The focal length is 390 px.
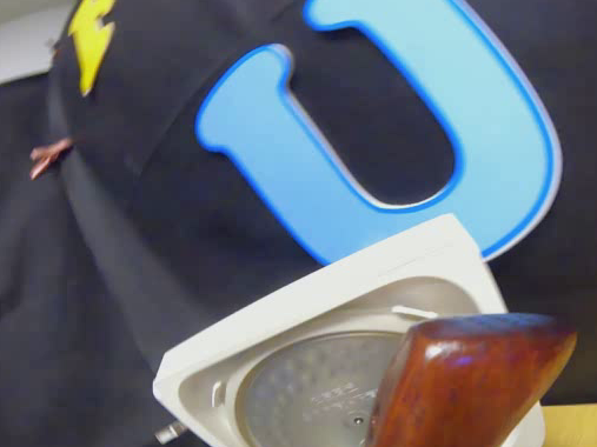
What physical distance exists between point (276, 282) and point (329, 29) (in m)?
0.340

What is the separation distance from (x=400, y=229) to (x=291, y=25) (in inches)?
9.06

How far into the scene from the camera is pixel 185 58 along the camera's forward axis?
1.257 feet

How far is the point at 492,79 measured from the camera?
0.211 meters

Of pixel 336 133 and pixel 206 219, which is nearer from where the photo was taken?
pixel 336 133

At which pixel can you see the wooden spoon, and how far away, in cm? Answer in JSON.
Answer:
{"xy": [446, 426], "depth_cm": 5.5}

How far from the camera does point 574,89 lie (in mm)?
186

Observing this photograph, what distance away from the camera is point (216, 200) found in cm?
46.6

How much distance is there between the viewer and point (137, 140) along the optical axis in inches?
20.34

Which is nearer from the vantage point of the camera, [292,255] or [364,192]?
[364,192]

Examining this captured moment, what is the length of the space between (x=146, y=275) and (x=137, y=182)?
23.7 cm

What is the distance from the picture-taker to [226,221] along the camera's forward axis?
0.475 metres

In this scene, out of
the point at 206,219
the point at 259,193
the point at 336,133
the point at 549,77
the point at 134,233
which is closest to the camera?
the point at 549,77

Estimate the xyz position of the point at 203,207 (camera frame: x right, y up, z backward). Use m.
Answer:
(-0.127, 0.027, -0.492)

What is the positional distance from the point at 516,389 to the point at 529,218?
239 mm

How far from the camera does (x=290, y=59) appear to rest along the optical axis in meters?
0.302

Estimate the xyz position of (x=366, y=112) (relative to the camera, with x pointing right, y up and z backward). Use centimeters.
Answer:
(4.9, 10.2, -28.7)

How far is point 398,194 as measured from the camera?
310mm
